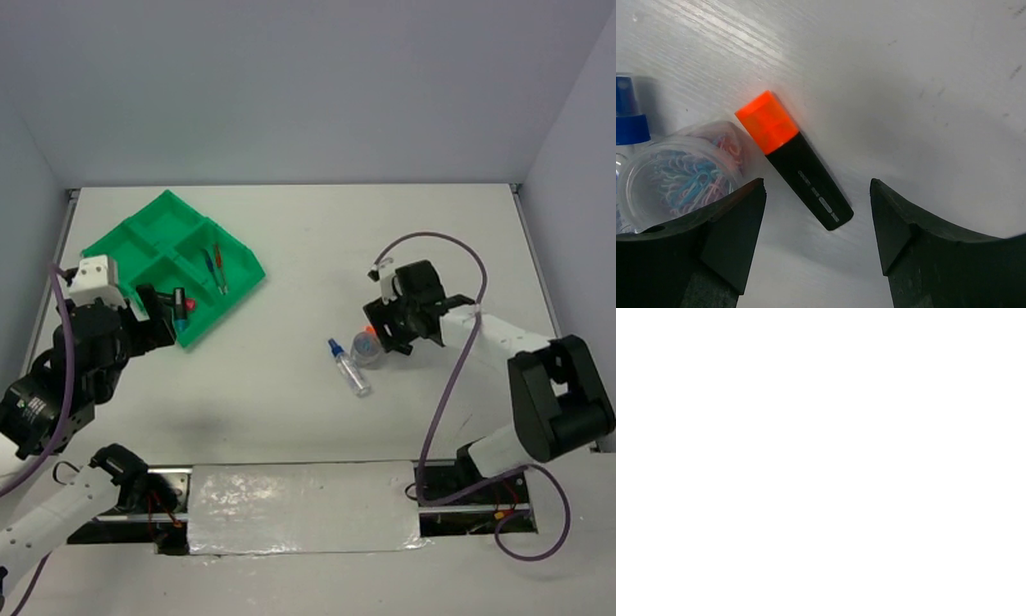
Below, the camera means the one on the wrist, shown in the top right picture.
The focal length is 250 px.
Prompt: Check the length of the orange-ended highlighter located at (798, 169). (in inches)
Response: The object referred to as the orange-ended highlighter located at (798, 169) is roughly 4.1 inches long.

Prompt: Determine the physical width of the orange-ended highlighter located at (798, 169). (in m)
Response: The width across the orange-ended highlighter located at (798, 169) works out to 0.027 meters.

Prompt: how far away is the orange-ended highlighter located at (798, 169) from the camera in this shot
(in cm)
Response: The z-distance from the camera to the orange-ended highlighter located at (798, 169) is 16.3 centimeters.

